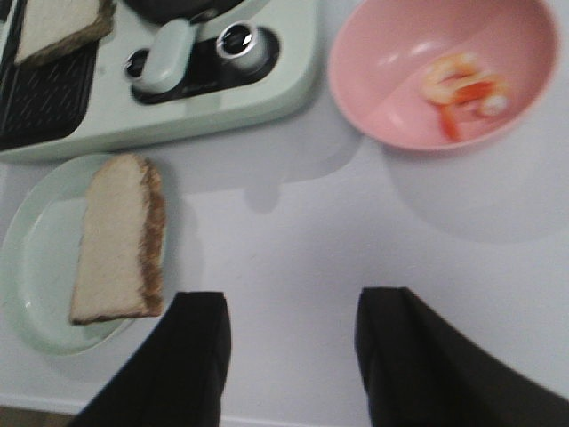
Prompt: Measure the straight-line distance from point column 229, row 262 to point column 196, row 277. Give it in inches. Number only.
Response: 1.2

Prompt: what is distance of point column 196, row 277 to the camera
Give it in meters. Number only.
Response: 0.352

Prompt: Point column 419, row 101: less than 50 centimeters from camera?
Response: yes

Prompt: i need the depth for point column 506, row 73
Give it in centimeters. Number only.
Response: 28.7

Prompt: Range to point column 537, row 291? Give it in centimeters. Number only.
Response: 25.9

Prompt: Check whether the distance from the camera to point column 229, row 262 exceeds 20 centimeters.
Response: yes

